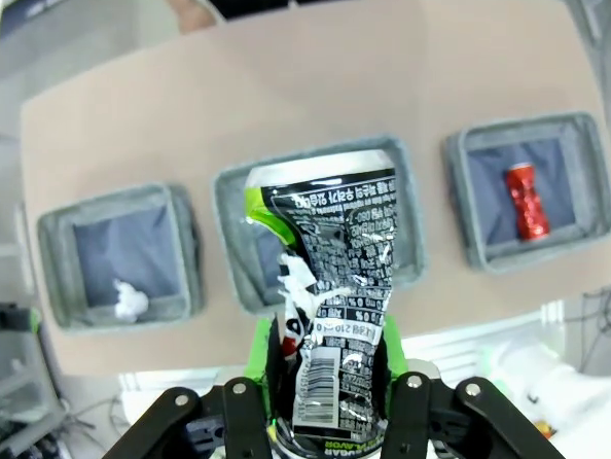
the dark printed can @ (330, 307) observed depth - 11.1 centimetres
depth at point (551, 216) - 57.2 centimetres
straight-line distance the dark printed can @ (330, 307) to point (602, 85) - 206.2 centimetres
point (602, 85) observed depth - 135.7 centimetres
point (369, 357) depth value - 11.1 centimetres
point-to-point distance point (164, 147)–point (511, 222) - 61.1 centimetres
